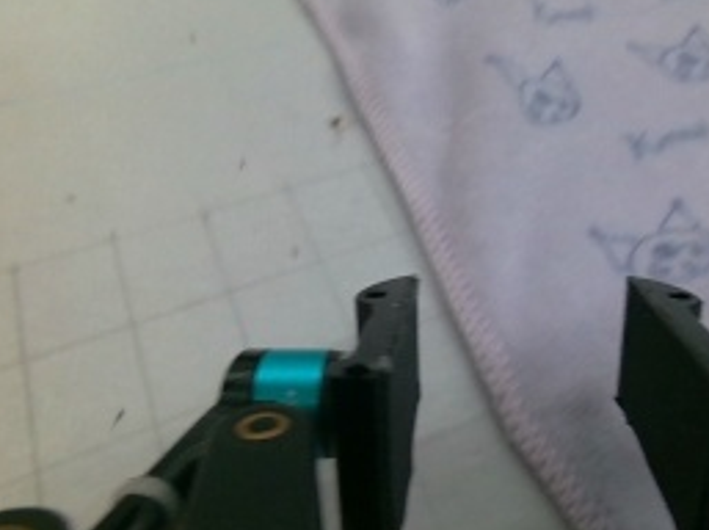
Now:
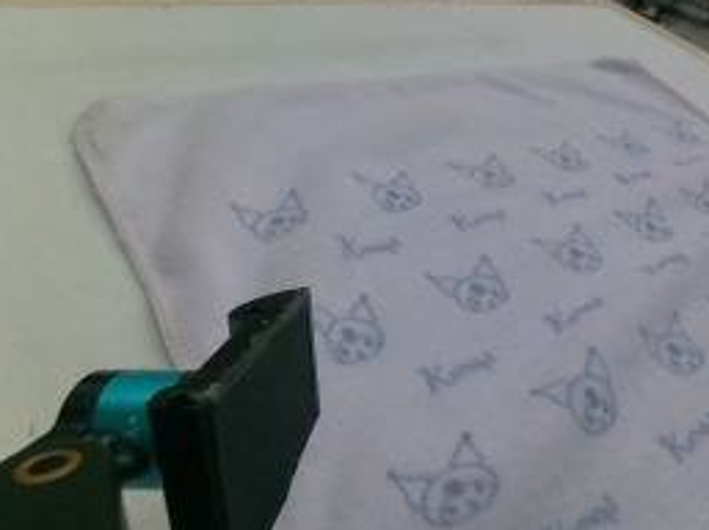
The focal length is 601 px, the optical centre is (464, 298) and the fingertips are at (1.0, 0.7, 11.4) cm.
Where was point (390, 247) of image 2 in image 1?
[585, 13]
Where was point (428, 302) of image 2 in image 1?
[631, 69]
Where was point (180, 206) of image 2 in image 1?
out of view
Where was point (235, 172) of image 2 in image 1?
out of view
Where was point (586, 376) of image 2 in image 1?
out of view
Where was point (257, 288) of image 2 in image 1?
[445, 49]
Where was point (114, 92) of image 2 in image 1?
out of view
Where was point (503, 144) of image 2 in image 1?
out of view
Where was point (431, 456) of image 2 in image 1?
[638, 219]
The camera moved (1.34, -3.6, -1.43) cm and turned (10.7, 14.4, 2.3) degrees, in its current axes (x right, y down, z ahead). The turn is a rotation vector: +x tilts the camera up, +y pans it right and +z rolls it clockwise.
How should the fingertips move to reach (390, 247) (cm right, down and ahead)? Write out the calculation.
Match in image 1: (585, 13)
Lens distortion: small
Without the rotation = (585, 13) rotated by (-10.7, -14.4, -2.3) degrees = (421, 143)
Shift in y = 143 - 247 = -104 px
Pixels from centre = 143 - 298 = -155 px
Depth = (focal length * move down - pixels from centre * move ahead) / shift = (601 * (-3.6) - (-155) * (-1.43)) / (-104) = (-2163.6 - 221.65) / (-104) = -2385.25 / (-104) = 22.9 cm
Right of the camera = (x - centre x) * depth / focal length = (390 - 464) * 22.9 / 601 = -2.8 cm
Down from the camera = (y - centre y) * depth / focal length = (247 - 298) * 22.9 / 601 = -1.9 cm
Offset = (right, down, depth) - fingertips = (-2.8, -1.9, 22.9) - (1.0, 0.7, 11.4) = (-3.8, -2.6, 11.5) cm
Would closing now pinch that exact spot? no
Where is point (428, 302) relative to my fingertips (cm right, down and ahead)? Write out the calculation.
Match in image 1: (631, 69)
Lens distortion: small
Without the rotation = (631, 69) rotated by (-10.7, -14.4, -2.3) degrees = (465, 193)
Shift in y = 193 - 302 = -109 px
Pixels from centre = 193 - 298 = -105 px
Depth = (focal length * move down - pixels from centre * move ahead) / shift = (601 * (-3.6) - (-105) * (-1.43)) / (-109) = (-2163.6 - 150.15) / (-109) = -2313.75 / (-109) = 21.2 cm
Right of the camera = (x - centre x) * depth / focal length = (428 - 464) * 21.2 / 601 = -1.3 cm
Down from the camera = (y - centre y) * depth / focal length = (302 - 298) * 21.2 / 601 = 0.1 cm
Offset = (right, down, depth) - fingertips = (-1.3, 0.1, 21.2) - (1.0, 0.7, 11.4) = (-2.3, -0.6, 9.8) cm
Would closing now pinch that exact spot? no
